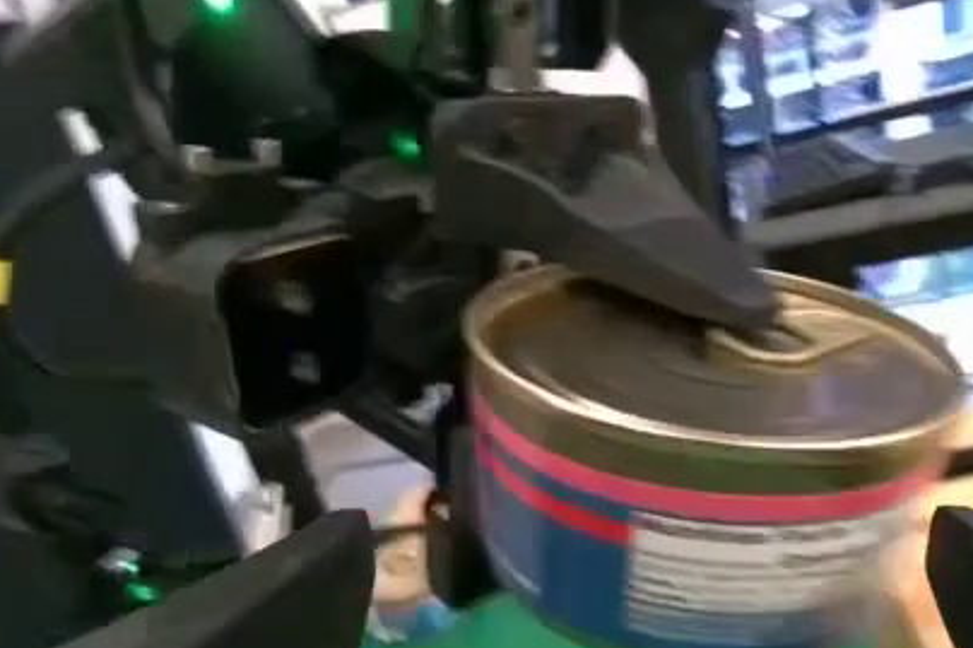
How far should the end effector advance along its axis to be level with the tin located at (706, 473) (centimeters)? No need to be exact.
~1 centimeter
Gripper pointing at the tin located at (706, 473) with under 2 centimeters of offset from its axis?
Yep
